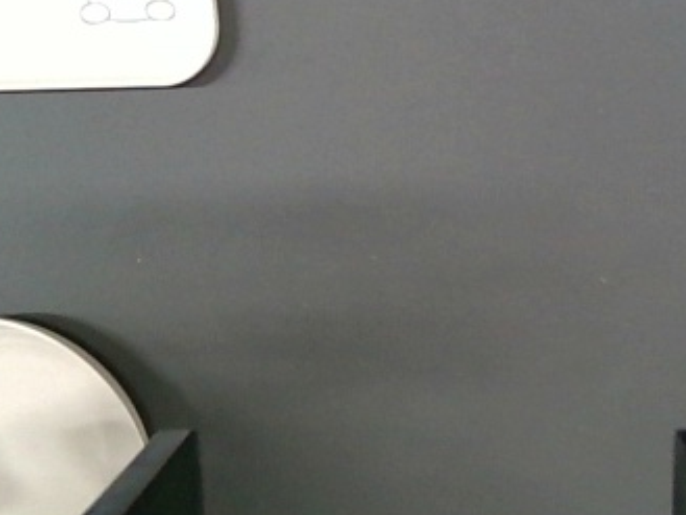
In terms of depth, which comes first from the camera: the plate @ (13, 422) or the spot at (286, 261)?
A: the spot at (286, 261)
B: the plate @ (13, 422)
-> A: the spot at (286, 261)
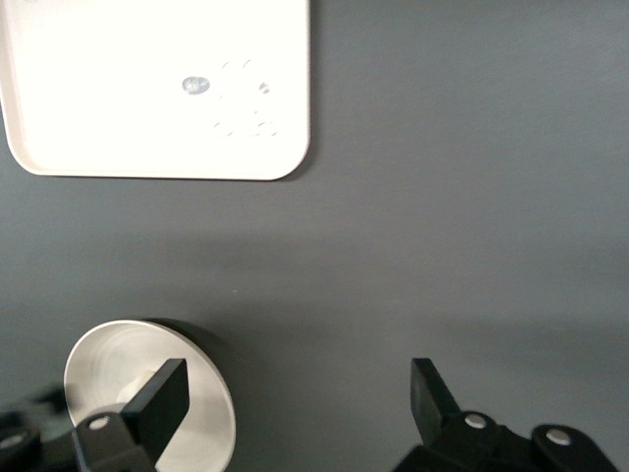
In terms of depth, which comes first from the camera: the spot at (555, 352) or the plate @ (109, 359)?
A: the spot at (555, 352)
B: the plate @ (109, 359)
-> A: the spot at (555, 352)
